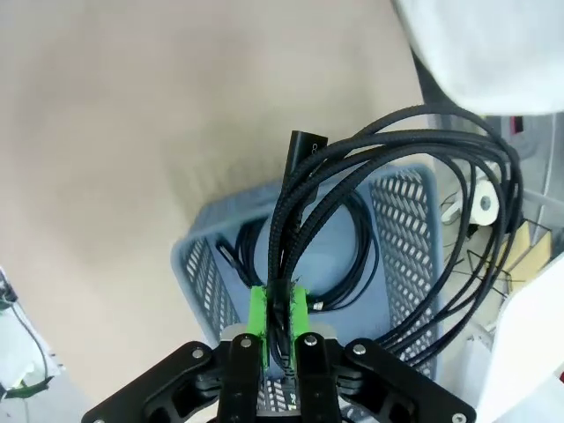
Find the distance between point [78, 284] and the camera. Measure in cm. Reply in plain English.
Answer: Approximately 34 cm.
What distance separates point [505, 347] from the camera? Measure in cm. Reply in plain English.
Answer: I'd estimate 58 cm.
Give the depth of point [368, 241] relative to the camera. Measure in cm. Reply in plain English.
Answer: Close to 38 cm.
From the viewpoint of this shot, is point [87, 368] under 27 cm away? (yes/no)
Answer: No
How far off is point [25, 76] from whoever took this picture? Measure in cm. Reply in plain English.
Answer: That's 25 cm.
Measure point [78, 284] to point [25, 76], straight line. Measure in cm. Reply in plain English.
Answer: Approximately 26 cm.
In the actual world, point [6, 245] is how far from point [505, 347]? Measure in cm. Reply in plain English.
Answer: Roughly 97 cm.
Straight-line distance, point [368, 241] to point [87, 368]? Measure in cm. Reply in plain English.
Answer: They're about 44 cm apart.
